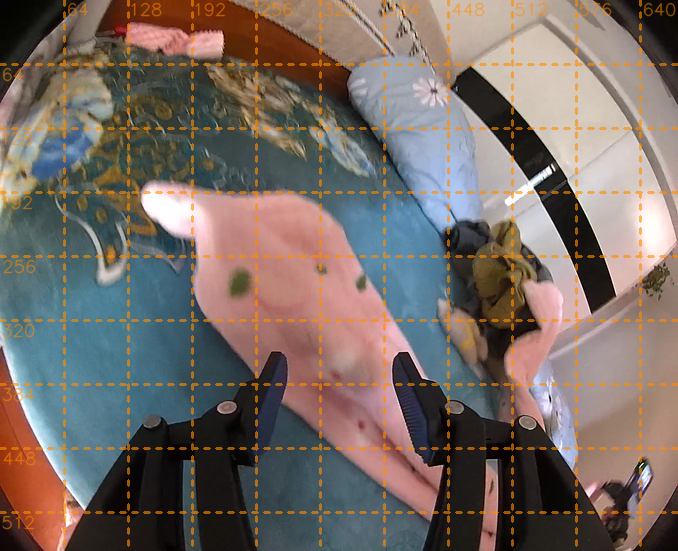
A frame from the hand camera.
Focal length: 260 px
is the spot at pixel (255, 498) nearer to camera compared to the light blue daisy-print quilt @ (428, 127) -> Yes.
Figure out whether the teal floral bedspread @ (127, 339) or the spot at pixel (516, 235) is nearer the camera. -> The teal floral bedspread @ (127, 339).
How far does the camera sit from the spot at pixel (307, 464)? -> 12.9 centimetres.
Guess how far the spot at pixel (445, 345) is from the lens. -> 34.7 centimetres.
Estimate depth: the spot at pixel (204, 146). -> 20.5 centimetres.
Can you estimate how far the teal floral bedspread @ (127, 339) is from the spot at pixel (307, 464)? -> 12.1 centimetres.
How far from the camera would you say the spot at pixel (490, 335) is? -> 42.1 centimetres.
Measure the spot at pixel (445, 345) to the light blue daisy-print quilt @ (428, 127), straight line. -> 66.4 centimetres.
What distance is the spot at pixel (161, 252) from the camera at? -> 13.1 centimetres.
